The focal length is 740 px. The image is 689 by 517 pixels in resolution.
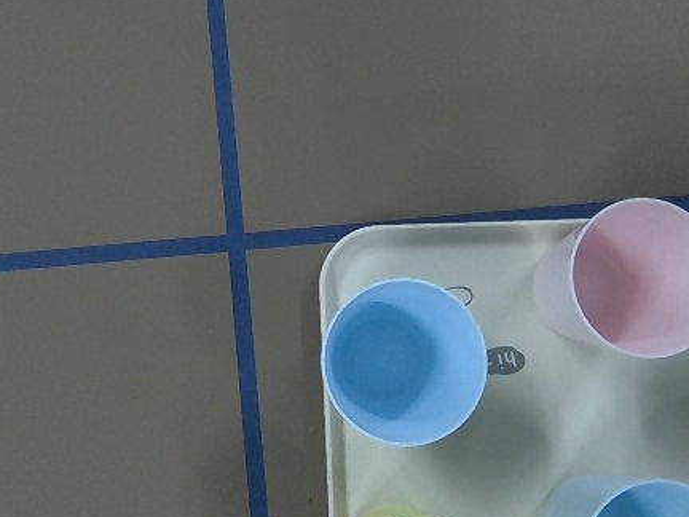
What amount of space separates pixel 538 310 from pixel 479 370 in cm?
9.5

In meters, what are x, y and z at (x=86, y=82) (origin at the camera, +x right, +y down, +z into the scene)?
(-0.148, -0.101, 0.425)

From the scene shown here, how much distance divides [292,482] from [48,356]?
15.1 centimetres

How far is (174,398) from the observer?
407 millimetres

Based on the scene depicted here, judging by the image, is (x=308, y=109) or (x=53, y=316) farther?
(x=308, y=109)

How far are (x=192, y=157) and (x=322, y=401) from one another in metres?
0.158

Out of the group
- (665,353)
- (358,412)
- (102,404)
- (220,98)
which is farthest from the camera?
(220,98)

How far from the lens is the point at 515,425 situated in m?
0.417

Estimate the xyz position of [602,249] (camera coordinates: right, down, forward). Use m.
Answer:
(0.145, -0.005, 0.421)

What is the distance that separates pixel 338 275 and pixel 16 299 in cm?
17.9

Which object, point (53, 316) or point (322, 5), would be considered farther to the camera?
point (322, 5)

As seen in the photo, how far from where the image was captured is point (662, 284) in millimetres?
389

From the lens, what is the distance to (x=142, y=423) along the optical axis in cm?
40.4

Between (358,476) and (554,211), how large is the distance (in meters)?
0.190

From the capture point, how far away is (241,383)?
0.410m

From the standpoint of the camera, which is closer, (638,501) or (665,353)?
(665,353)

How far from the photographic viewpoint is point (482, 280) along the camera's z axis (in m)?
0.427

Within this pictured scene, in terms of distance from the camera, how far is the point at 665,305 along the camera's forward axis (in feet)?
1.258

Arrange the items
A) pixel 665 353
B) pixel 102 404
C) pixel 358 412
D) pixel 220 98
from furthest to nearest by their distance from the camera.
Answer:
pixel 220 98
pixel 102 404
pixel 358 412
pixel 665 353

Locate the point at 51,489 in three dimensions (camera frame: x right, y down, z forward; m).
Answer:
(-0.157, 0.124, 0.395)

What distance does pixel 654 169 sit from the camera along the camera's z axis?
1.473 feet

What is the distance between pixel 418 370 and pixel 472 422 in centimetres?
4.2

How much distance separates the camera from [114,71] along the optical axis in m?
0.428
